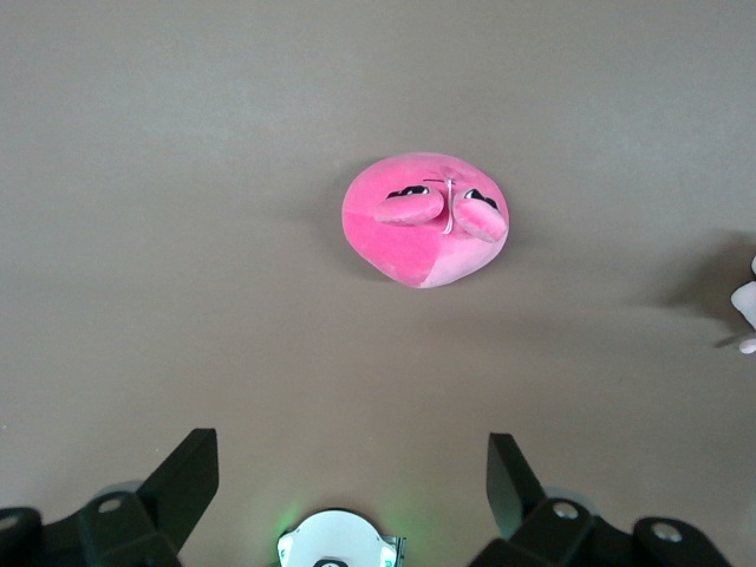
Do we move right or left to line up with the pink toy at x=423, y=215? right
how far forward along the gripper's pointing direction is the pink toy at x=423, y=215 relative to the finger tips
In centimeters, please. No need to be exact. 24 cm
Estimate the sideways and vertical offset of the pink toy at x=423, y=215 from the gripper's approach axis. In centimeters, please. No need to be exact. right by 5 cm / up by 10 cm
